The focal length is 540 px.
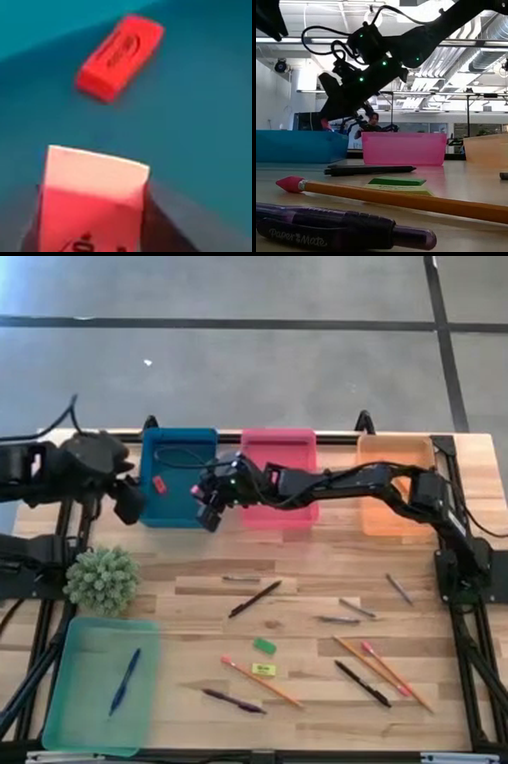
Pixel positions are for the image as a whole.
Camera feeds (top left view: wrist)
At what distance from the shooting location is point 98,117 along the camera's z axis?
9.31 inches

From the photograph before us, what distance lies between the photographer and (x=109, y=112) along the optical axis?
0.238 meters

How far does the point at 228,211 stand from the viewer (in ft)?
0.704

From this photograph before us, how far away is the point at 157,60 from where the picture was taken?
25.7cm

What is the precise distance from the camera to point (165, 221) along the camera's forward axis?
9.1 centimetres

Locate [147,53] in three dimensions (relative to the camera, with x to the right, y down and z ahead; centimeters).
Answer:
(0.9, -3.4, 25.5)

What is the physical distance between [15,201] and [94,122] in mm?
144

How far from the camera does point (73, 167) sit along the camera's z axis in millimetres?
95

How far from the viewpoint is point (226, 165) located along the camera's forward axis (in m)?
0.226

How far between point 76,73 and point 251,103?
0.079 metres

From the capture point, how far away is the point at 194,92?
24.6 cm

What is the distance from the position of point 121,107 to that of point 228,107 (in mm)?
46

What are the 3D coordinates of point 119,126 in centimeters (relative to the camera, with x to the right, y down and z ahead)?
(-0.4, 0.0, 23.5)

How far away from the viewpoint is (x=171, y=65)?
0.839 ft

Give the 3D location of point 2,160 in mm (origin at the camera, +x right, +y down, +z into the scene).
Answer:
(-53, 15, 223)
